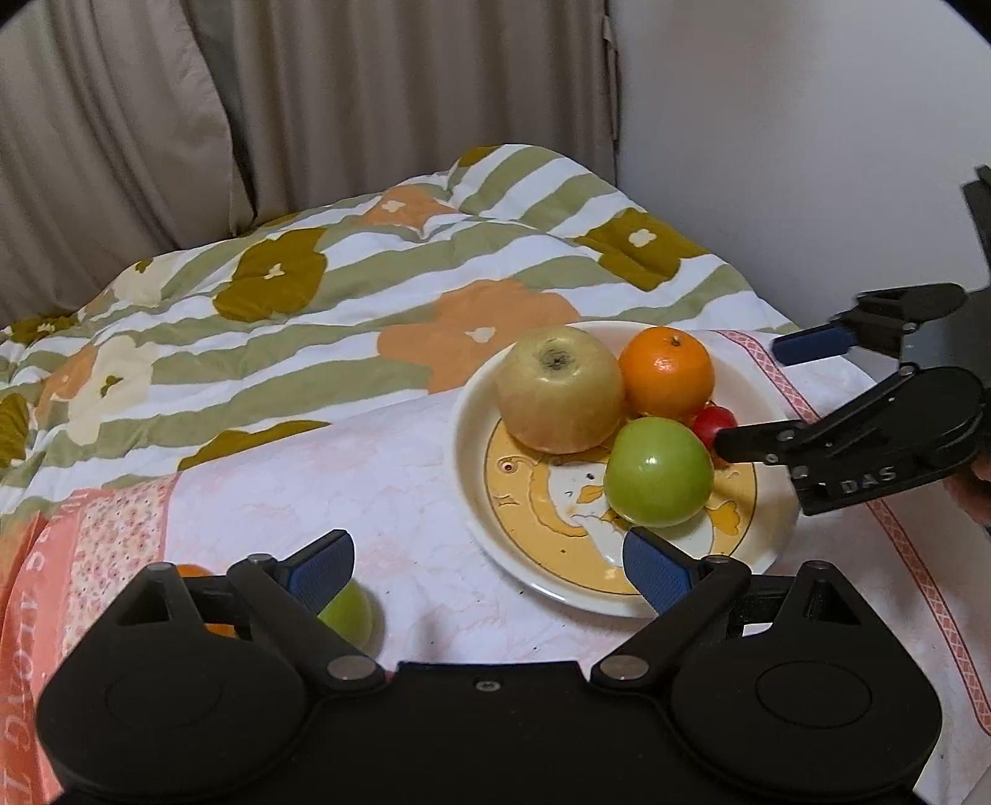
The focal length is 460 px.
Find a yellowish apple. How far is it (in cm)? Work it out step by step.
Position in the image: (558, 381)
Edges: (552, 327), (567, 452)
Size in the image = √((567 − 552)² + (452 − 327)²) = 126 px
Real size ≈ 6.9 cm
Distance = focal length × real size ÷ size in the image = 460 × 6.9 ÷ 126 = 25.2 cm
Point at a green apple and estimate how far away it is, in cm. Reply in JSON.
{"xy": [658, 470], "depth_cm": 20.4}
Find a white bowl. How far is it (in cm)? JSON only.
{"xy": [768, 518], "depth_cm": 21.0}
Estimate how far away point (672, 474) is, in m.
0.20
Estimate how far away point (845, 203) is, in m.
0.55
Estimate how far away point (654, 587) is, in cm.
12.2
